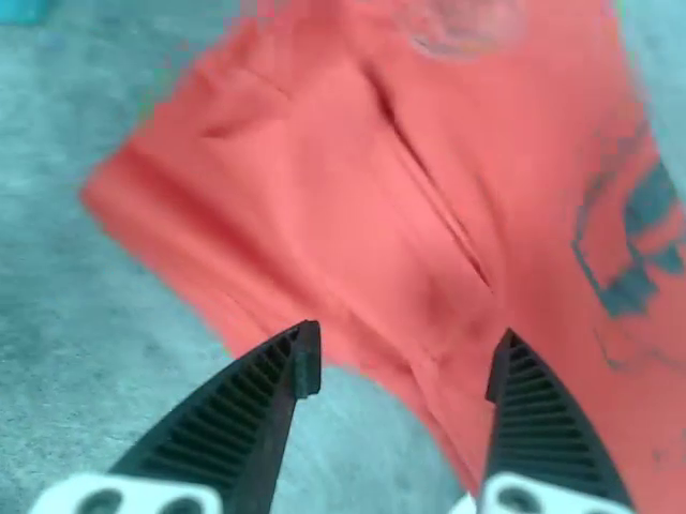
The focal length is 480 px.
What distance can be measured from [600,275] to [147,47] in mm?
197

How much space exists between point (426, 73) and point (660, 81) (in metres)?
0.09

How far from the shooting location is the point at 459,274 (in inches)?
7.99

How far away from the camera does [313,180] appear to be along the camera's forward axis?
18.4 cm

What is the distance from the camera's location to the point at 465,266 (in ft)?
0.66

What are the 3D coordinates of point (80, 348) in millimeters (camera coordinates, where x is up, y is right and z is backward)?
(-39, -117, -208)

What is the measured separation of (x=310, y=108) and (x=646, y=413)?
21.2 centimetres

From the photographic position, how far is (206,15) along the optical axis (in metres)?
0.16

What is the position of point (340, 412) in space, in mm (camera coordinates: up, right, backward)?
(-73, -6, -227)

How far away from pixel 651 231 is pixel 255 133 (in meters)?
0.16

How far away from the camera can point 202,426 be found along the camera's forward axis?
0.09m

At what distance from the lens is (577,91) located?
179mm

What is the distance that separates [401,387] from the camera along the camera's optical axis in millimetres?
222

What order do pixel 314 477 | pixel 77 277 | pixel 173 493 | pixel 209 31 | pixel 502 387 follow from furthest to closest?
pixel 314 477, pixel 77 277, pixel 209 31, pixel 502 387, pixel 173 493

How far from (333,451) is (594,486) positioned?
0.18 metres

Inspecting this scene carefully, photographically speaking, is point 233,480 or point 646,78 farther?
point 646,78

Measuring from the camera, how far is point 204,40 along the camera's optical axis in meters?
0.17

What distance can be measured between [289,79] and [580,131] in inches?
4.34

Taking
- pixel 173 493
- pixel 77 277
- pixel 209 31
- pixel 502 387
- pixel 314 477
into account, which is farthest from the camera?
pixel 314 477

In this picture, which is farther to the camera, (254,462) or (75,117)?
(75,117)

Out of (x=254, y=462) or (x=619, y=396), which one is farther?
(x=619, y=396)

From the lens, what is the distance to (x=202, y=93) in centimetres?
17.0

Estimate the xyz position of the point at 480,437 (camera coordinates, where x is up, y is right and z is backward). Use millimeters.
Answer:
(-87, 62, -234)
